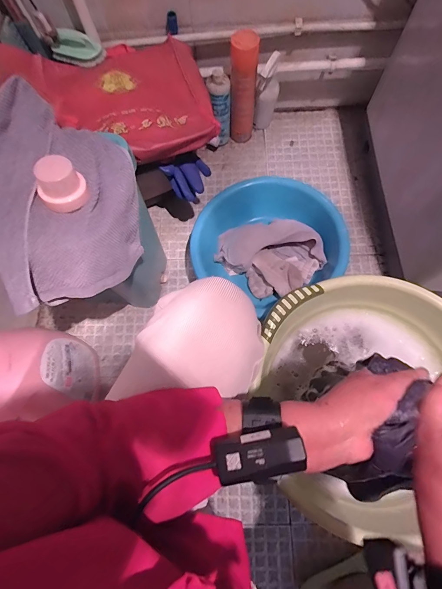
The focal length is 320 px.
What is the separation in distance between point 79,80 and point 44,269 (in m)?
0.456

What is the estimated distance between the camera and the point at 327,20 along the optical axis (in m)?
0.740

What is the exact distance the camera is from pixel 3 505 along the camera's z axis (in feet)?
0.609

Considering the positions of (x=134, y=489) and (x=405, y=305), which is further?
(x=405, y=305)

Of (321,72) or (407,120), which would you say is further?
(321,72)

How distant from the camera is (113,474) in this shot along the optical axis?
0.817ft

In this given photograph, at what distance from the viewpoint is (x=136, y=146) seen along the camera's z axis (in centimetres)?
59.3

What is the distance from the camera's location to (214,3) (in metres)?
0.714

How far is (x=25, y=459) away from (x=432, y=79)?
2.770 feet

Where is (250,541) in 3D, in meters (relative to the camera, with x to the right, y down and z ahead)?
(0.059, 0.495, 0.647)

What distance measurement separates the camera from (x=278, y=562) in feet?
2.079

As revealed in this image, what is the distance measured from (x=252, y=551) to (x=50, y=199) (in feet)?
2.390

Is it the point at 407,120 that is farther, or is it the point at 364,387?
the point at 407,120

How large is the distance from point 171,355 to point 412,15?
814 mm

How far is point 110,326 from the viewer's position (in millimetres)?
795

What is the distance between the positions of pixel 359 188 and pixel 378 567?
849mm

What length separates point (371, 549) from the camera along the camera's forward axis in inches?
11.35

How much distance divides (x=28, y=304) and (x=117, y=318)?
0.370 meters

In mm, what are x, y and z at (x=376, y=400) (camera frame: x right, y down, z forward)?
(144, 99, 301)

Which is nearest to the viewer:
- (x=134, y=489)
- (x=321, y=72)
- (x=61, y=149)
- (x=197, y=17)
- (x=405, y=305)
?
(x=134, y=489)

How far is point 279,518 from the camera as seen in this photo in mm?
658

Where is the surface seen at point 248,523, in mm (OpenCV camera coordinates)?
(56, 466, 659)

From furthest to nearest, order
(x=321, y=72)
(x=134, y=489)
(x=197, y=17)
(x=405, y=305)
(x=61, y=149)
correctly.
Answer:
(x=321, y=72) > (x=197, y=17) > (x=405, y=305) > (x=61, y=149) > (x=134, y=489)
